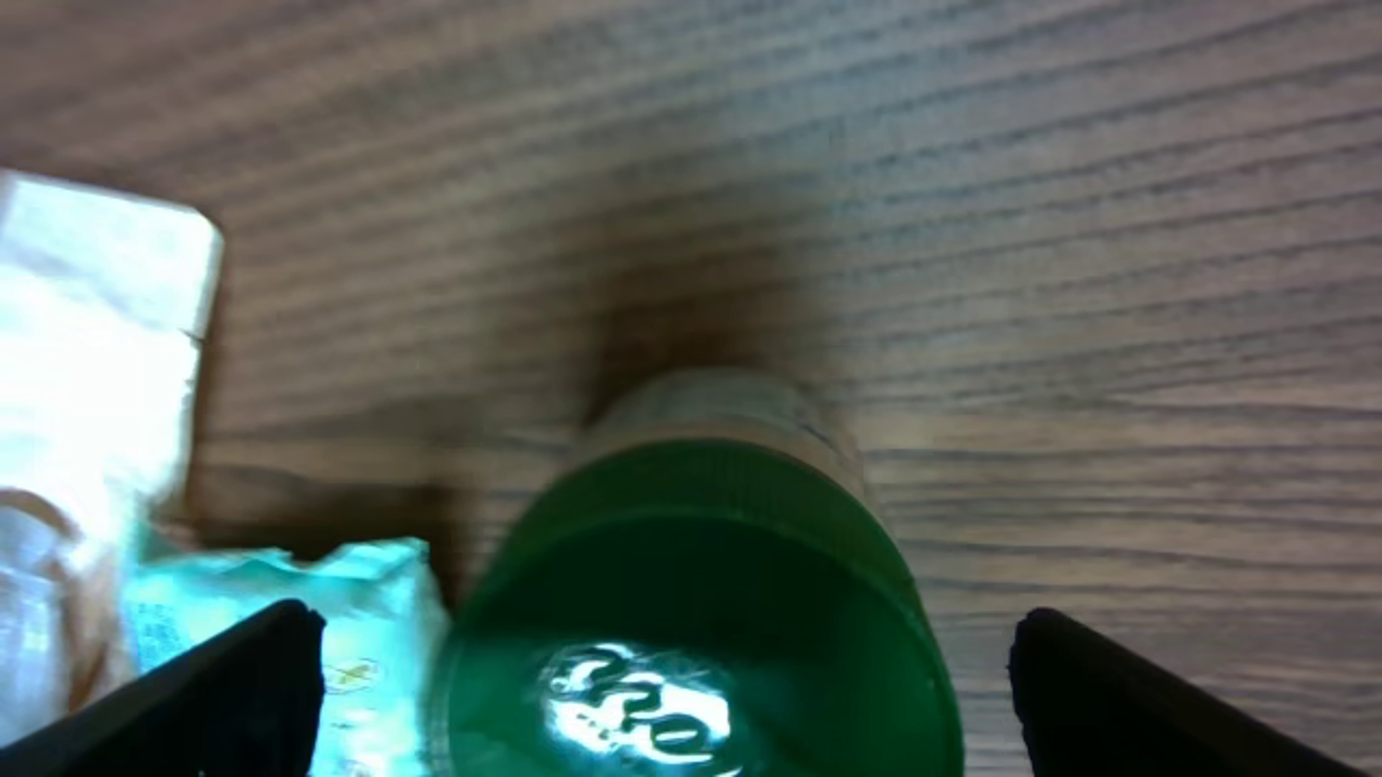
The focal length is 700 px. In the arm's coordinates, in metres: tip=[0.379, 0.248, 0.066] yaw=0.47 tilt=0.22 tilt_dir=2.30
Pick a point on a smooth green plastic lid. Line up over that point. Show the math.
Smooth green plastic lid: pixel (694, 635)
Where the gripper would land: (683, 641)
Error right in the image ~ 0.002 m
Error up in the image ~ 0.013 m
Image right, in the arm's axes = (cos(yaw), sin(yaw)) = (cos(0.47), sin(0.47)) = (0.892, 0.453)
Image up, in the arm's axes = (-sin(yaw), cos(yaw)) = (-0.453, 0.892)
Move = error right * image right + error up * image up = 0.002 * (0.892, 0.453) + 0.013 * (-0.453, 0.892) = (-0.004, 0.013) m
Target = tip + move = (0.379, 0.248) + (-0.004, 0.013) = (0.375, 0.261) m
Length of the move = sqrt((-0.004)**2 + 0.013**2) = 0.014 m
Lined up already (within 0.02 m)? 0.014 < 0.02, so yes
